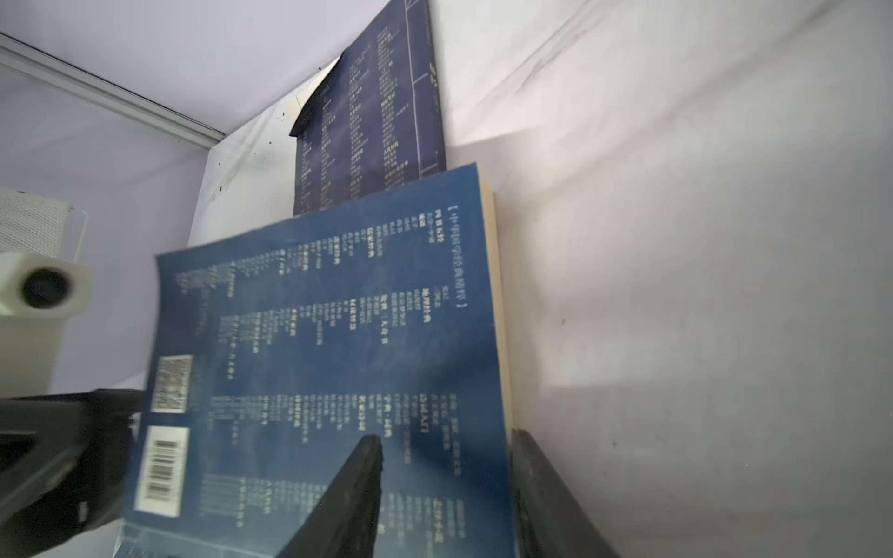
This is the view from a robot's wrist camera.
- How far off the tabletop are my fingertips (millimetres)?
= 23
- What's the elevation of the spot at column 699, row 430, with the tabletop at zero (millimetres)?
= 0
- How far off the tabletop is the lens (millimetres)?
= 101
